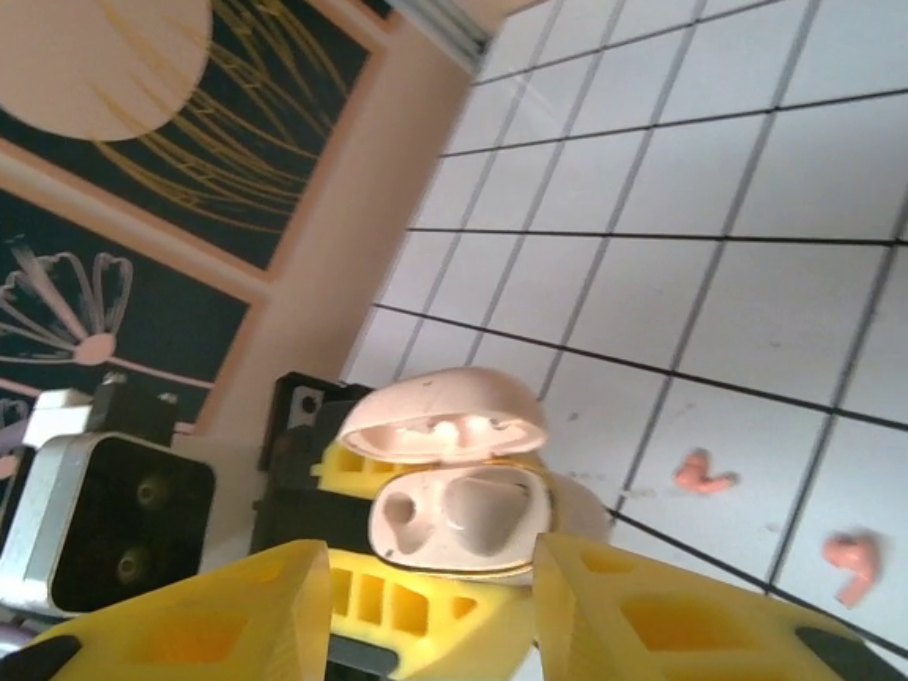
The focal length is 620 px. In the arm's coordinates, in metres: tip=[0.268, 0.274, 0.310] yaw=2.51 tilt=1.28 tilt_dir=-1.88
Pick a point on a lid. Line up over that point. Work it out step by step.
Lid: at (459, 415)
Spot straight below the gripper: right of the image
Gap right in the image ≈ -0.003 m
Gap up in the image ≈ 0.033 m
Image right, in the arm's axes = (cos(yaw), sin(yaw)) = (cos(2.51), sin(2.51)) = (-0.807, 0.590)
Image up, in the arm's axes = (-sin(yaw), cos(yaw)) = (-0.590, -0.807)
Move = gap right × image right + gap up × image up = -0.003 × (-0.807, 0.590) + 0.033 × (-0.590, -0.807) = (-0.017, -0.028) m
Goal = tip + move = (0.268, 0.274) + (-0.017, -0.028) = (0.251, 0.246) m
Distance to move = √((-0.017)² + (-0.028)²) = 0.033 m
Lined up already (within 0.02 m)? 0.033 ≥ 0.02, so no
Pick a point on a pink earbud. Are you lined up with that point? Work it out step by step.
Pink earbud: at (848, 552)
Spot straight below the gripper: right of the image
Gap right in the image ≈ -0.008 m
Gap up in the image ≈ 0.072 m
Image right, in the arm's axes = (cos(yaw), sin(yaw)) = (cos(2.51), sin(2.51)) = (-0.807, 0.590)
Image up, in the arm's axes = (-sin(yaw), cos(yaw)) = (-0.590, -0.807)
Move = gap right × image right + gap up × image up = -0.008 × (-0.807, 0.590) + 0.072 × (-0.590, -0.807) = (-0.036, -0.063) m
Goal = tip + move = (0.268, 0.274) + (-0.036, -0.063) = (0.232, 0.211) m
Distance to move = √((-0.036)² + (-0.063)²) = 0.073 m
Lined up (within 0.02 m)? 0.073 ≥ 0.02, so no
